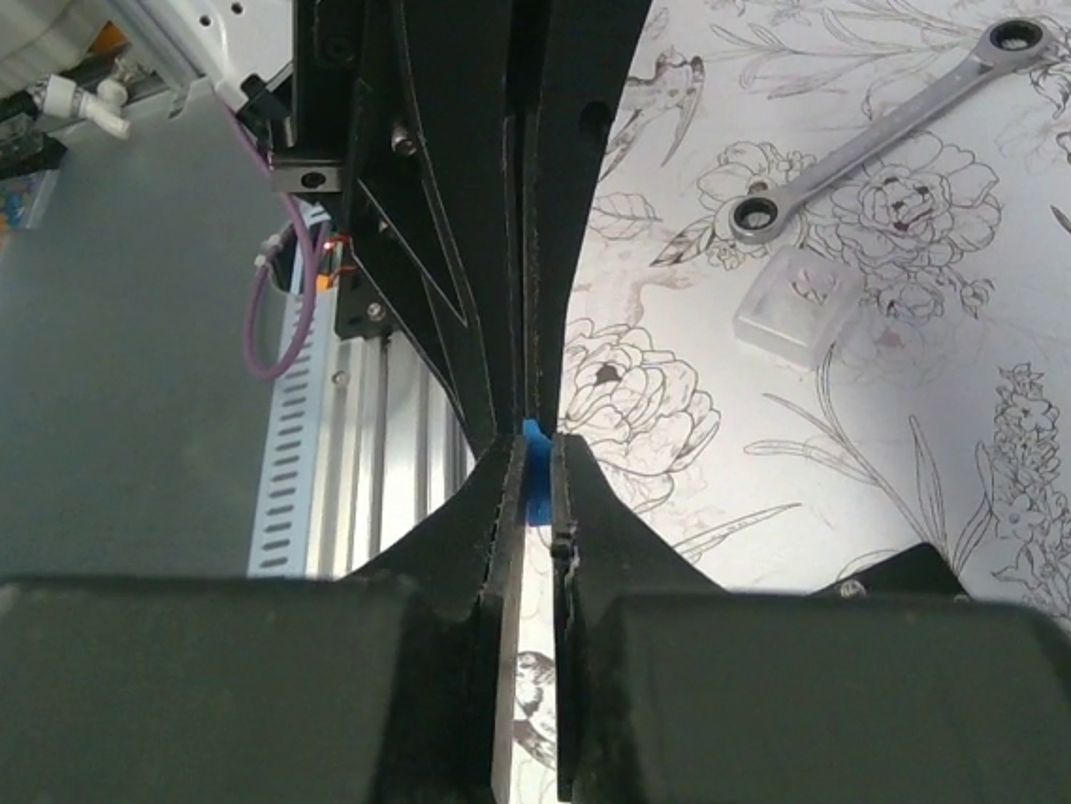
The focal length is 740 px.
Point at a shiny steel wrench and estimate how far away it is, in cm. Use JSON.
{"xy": [1011, 46], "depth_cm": 46.2}
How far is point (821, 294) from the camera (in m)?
0.42
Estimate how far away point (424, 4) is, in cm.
12.7
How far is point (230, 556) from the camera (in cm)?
45.0
